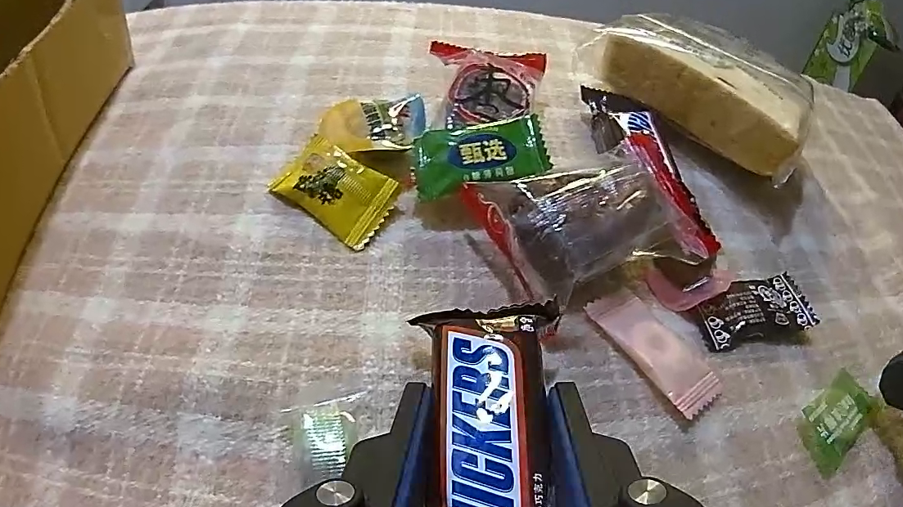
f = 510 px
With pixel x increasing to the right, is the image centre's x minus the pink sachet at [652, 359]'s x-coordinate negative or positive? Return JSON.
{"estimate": "negative"}
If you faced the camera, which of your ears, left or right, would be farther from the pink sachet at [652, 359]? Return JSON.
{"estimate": "right"}
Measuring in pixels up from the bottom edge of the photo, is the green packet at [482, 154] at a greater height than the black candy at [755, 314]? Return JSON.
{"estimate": "yes"}
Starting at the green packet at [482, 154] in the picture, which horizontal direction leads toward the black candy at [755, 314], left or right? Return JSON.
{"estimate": "right"}
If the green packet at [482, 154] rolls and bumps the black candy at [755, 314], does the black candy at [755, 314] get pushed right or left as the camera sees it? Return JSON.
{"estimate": "right"}
